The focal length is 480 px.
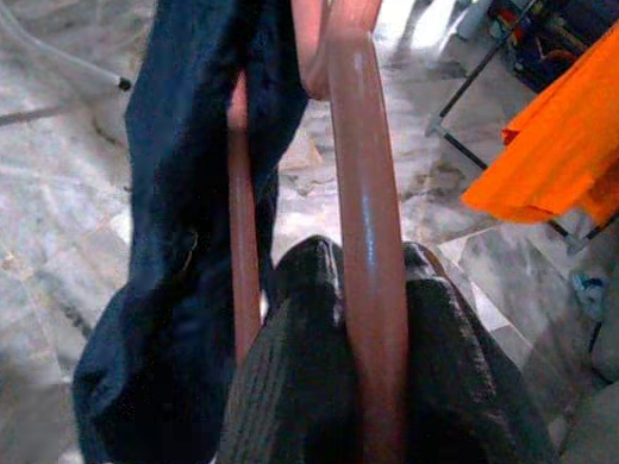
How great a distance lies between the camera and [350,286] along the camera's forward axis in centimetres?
6.6

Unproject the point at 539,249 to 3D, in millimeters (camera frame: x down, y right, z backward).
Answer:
(47, 623, -1293)

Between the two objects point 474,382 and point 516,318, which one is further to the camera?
point 516,318

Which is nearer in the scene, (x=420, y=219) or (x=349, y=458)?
(x=349, y=458)

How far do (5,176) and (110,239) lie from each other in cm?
22.0

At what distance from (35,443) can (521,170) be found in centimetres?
87.8

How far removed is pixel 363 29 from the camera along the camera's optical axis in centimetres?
7.4

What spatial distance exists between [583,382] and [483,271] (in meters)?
0.327

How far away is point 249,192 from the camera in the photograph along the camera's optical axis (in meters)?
0.144

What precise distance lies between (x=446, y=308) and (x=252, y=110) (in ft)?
0.315

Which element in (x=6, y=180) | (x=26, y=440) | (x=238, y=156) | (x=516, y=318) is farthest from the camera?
(x=516, y=318)

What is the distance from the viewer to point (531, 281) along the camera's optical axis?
3.960 ft

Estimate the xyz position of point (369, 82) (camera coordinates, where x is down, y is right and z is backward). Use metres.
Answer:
(-0.022, 0.009, -0.071)

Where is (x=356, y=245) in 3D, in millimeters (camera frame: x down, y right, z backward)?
(2, 6, -66)

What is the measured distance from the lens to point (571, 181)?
0.897m

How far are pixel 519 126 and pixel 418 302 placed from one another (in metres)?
0.826

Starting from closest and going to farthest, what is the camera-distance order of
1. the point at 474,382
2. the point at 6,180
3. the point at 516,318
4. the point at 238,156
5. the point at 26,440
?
the point at 474,382 < the point at 238,156 < the point at 26,440 < the point at 6,180 < the point at 516,318

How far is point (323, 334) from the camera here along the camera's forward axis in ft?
0.205

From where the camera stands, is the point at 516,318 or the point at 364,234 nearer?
the point at 364,234

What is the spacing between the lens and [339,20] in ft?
0.245

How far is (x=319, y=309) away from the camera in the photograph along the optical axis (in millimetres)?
66

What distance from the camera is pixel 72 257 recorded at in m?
0.861

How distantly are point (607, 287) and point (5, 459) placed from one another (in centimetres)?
128.4
